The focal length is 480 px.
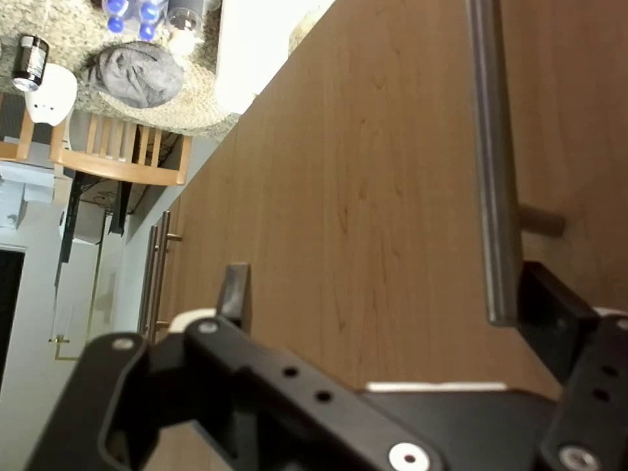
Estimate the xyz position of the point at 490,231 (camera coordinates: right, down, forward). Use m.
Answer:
(0.056, -0.001, 0.156)

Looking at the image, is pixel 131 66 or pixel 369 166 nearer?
pixel 369 166

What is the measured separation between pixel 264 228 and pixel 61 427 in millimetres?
330

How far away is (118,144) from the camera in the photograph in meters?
1.740

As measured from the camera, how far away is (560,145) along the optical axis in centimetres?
17.4

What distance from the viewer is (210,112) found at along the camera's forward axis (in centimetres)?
143.7

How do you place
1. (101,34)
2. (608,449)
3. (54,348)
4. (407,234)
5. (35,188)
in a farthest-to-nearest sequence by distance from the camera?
(35,188), (54,348), (101,34), (407,234), (608,449)

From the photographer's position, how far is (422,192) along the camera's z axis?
23.5cm

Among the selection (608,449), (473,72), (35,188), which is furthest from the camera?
(35,188)

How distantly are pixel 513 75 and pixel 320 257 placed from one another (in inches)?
6.32

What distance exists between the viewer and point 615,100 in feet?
0.524

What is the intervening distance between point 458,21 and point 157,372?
211mm

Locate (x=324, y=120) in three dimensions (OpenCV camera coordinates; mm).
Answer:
(7, -83, 345)

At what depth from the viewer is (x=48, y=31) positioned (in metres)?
1.103

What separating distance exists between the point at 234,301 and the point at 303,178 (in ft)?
0.785

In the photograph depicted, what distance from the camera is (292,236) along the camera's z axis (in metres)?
0.359

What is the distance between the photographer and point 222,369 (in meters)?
0.099

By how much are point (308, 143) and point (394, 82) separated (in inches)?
4.05

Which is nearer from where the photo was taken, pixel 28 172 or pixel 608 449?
pixel 608 449

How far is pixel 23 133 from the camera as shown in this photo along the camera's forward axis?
1571mm

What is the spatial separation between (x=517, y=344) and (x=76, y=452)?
0.487ft

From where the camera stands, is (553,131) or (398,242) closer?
(553,131)

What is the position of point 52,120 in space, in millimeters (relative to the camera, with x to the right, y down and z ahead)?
(-691, -306, 1242)
